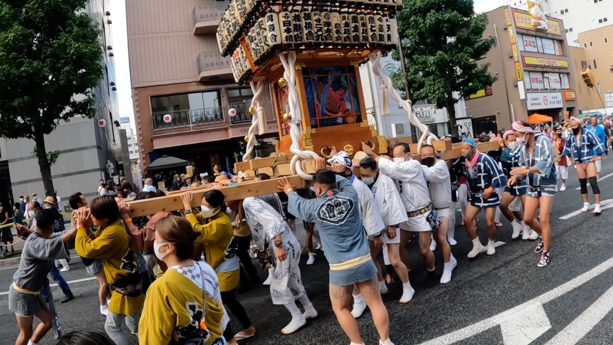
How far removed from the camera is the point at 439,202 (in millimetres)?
5797

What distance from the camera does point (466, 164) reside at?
636 cm

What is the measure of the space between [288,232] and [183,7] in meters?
21.8

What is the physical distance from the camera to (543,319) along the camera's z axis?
405 cm

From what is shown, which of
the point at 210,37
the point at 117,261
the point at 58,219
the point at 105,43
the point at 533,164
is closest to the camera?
the point at 117,261

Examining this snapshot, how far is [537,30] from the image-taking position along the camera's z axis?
32.7 m

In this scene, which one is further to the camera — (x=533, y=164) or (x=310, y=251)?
(x=310, y=251)

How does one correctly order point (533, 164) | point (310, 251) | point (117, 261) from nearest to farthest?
point (117, 261) → point (533, 164) → point (310, 251)

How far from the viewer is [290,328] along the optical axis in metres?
4.59

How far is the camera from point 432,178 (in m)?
5.42

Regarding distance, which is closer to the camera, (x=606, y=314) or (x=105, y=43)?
(x=606, y=314)

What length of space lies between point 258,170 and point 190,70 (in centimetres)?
1846

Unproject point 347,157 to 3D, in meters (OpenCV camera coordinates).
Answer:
(0.47, -0.17, 4.60)

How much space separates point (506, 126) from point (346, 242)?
3171 centimetres

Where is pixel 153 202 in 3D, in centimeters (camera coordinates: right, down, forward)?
(-158, 31, 413)

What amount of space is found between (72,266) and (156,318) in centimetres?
925

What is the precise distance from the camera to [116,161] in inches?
1352

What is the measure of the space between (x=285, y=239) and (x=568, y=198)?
831 centimetres

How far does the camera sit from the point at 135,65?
2188 centimetres

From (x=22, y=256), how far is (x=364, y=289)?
3.79m

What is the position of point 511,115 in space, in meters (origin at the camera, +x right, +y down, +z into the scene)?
(15.95, -4.45, 31.00)

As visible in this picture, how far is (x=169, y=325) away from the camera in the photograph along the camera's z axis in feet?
7.53

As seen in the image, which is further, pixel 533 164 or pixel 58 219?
pixel 58 219
